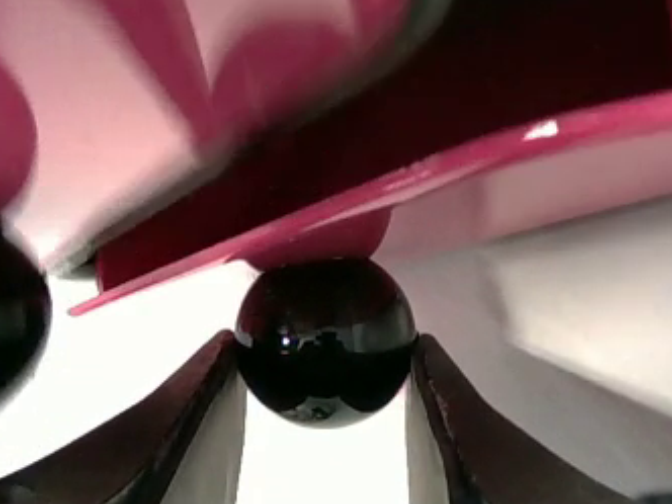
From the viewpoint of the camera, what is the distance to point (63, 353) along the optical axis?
0.420 m

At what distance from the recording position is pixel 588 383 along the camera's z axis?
0.128 m

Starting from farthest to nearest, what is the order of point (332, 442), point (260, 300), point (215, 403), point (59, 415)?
point (59, 415), point (332, 442), point (260, 300), point (215, 403)

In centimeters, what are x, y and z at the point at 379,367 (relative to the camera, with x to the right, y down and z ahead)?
(0.7, 1.9, 13.2)

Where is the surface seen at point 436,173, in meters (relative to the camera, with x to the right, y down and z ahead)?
(0.010, -0.008, 0.077)

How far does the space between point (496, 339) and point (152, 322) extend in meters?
0.184

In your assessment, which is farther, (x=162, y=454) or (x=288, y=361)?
(x=288, y=361)

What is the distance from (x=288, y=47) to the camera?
2.69 inches

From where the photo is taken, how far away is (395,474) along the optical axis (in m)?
0.176

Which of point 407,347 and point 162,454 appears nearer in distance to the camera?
point 162,454

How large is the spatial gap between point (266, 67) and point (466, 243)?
76 mm

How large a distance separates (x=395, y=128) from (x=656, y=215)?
4.7 centimetres

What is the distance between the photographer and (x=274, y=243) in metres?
0.109

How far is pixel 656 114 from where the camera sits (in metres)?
0.066

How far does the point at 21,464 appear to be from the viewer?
21.15 inches

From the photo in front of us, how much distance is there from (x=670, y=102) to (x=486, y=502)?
3.9 cm

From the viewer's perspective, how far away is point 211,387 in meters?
0.113

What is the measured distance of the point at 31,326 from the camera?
10.2cm

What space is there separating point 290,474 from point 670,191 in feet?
0.468

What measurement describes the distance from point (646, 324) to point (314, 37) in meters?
0.076

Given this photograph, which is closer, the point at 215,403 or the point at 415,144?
the point at 215,403

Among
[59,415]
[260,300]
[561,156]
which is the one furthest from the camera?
[59,415]

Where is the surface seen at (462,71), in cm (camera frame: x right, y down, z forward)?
(2.0, -2.9, 12.7)
